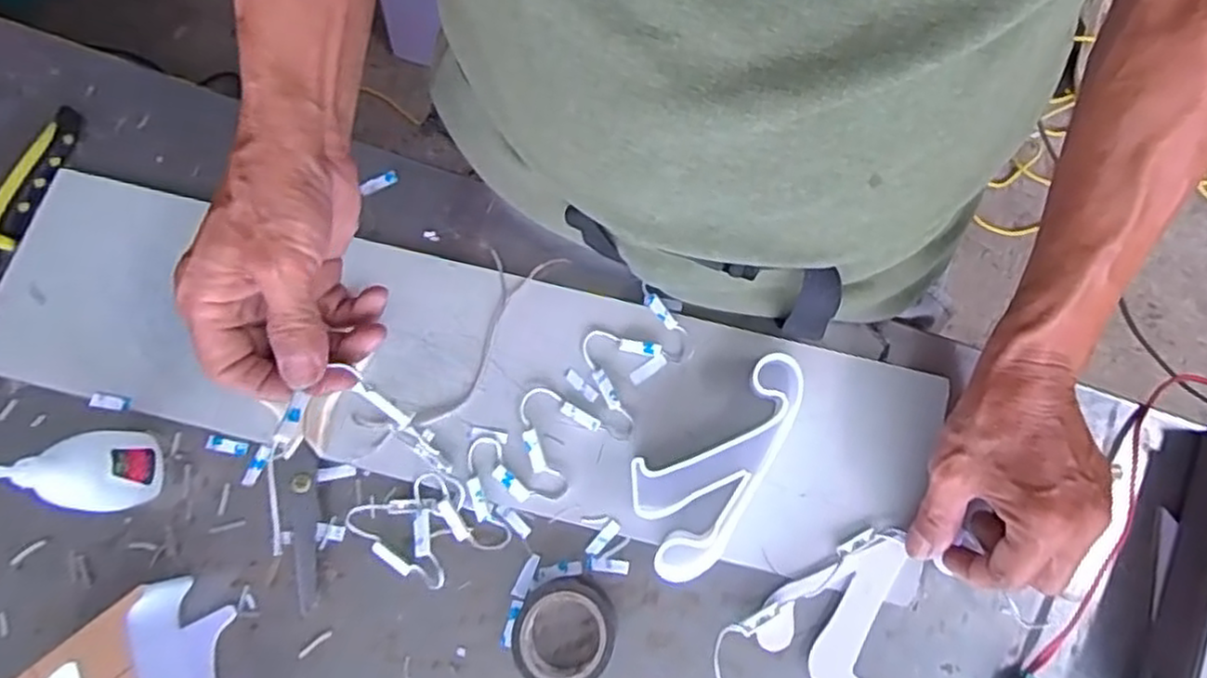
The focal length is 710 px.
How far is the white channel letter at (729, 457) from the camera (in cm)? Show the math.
Edge pixels: (635, 513), (804, 377)
Actual span ~ 12.8 cm
Apparent span = sqrt((804 - 635)**2 + (513 - 377)**2) = 217 px
Distance = focal length * actual span / apparent span = 710 * 12.8 / 217 = 41.9 cm
